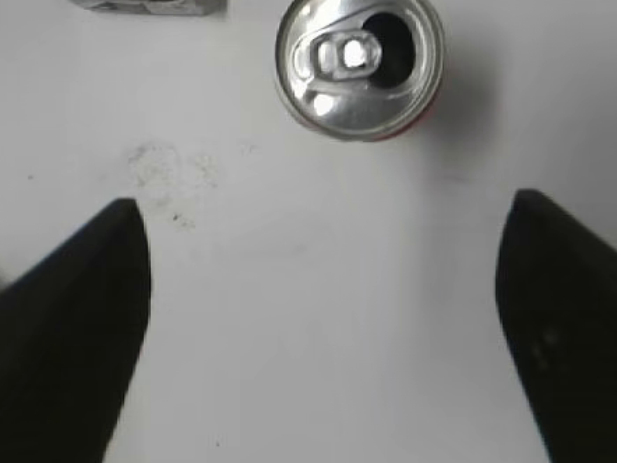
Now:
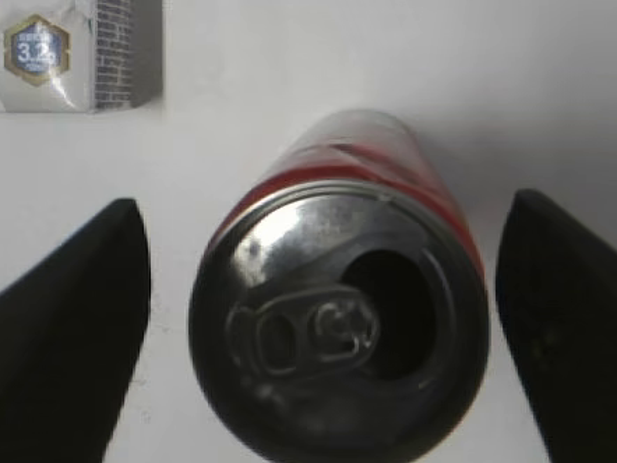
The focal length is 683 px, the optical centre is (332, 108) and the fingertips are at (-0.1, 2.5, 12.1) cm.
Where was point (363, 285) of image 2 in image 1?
[373, 31]
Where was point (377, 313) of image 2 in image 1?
[380, 45]
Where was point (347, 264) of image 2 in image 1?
[365, 20]
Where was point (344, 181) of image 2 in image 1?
out of view
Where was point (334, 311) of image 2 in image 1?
[356, 42]
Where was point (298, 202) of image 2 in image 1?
out of view
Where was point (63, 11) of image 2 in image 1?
out of view
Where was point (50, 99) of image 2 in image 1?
out of view
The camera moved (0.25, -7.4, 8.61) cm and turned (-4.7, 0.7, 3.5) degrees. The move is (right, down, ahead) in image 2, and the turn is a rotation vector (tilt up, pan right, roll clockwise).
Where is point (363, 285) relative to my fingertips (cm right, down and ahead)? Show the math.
Match in image 1: (373, 31)
Lens distortion: small
With the camera's turn undone = (373, 31) rotated by (4.7, -0.7, -3.5) degrees = (359, -28)
Disparity in y = -28 - 285 = -313 px
Pixels from centre = -28 - 108 = -136 px
Depth = (focal length · move down - pixels from centre · move ahead) / disparity = (683 · (-7.4) - (-136) · 8.61) / (-313) = (-5054.2 - (-1170.96)) / (-313) = -3883.24 / (-313) = 12.4 cm
Right of the camera = (x - centre x) · depth / focal length = (363 - 332) · 12.4 / 683 = 0.6 cm
Down from the camera = (y - centre y) · depth / focal length = (285 - 108) · 12.4 / 683 = 3.2 cm
Offset = (right, down, depth) - fingertips = (0.6, 3.2, 12.4) - (-0.1, 2.5, 12.1) = (0.7, 0.7, 0.3) cm
Between the fingers? yes
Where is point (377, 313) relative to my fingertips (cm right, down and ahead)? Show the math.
Match in image 1: (380, 45)
Lens distortion: small
With the camera's turn undone = (380, 45) rotated by (4.7, -0.7, -3.5) degrees = (366, -15)
Disparity in y = -15 - 313 = -328 px
Pixels from centre = -15 - 108 = -123 px
Depth = (focal length · move down - pixels from centre · move ahead) / disparity = (683 · (-7.4) - (-123) · 8.61) / (-328) = (-5054.2 - (-1059.03)) / (-328) = -3995.17 / (-328) = 12.2 cm
Right of the camera = (x - centre x) · depth / focal length = (377 - 332) · 12.2 / 683 = 0.8 cm
Down from the camera = (y - centre y) · depth / focal length = (313 - 108) · 12.2 / 683 = 3.7 cm
Offset = (right, down, depth) - fingertips = (0.8, 3.7, 12.2) - (-0.1, 2.5, 12.1) = (0.9, 1.2, 0.1) cm
Between the fingers? maybe
